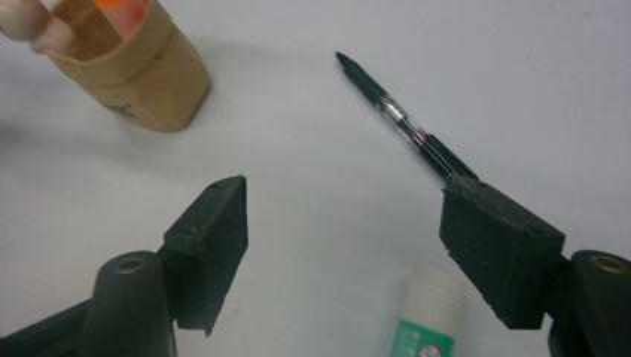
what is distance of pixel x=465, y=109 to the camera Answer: approx. 202 millimetres
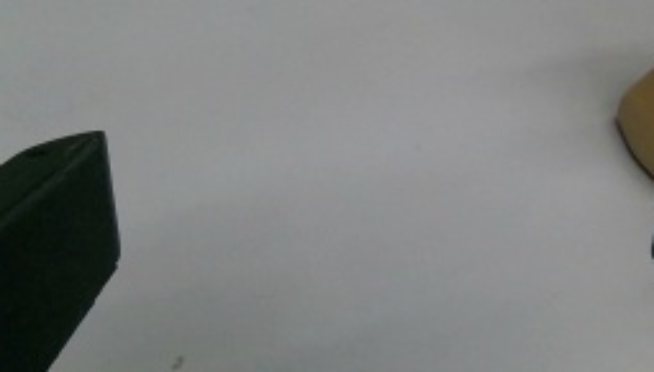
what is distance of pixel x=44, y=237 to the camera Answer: approx. 73 millimetres
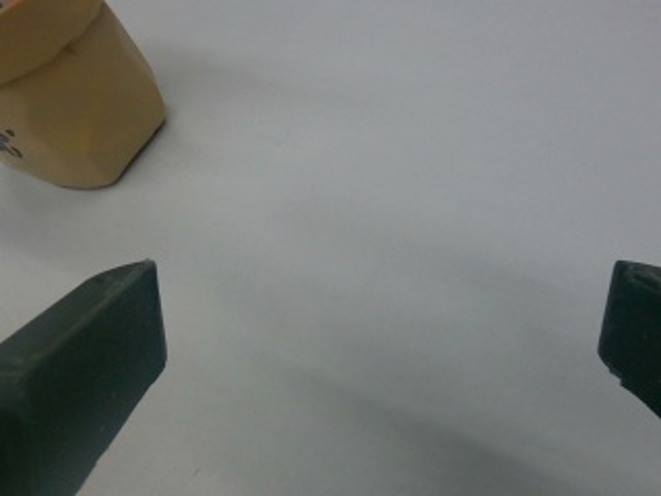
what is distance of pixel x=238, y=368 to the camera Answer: approx. 147 millimetres
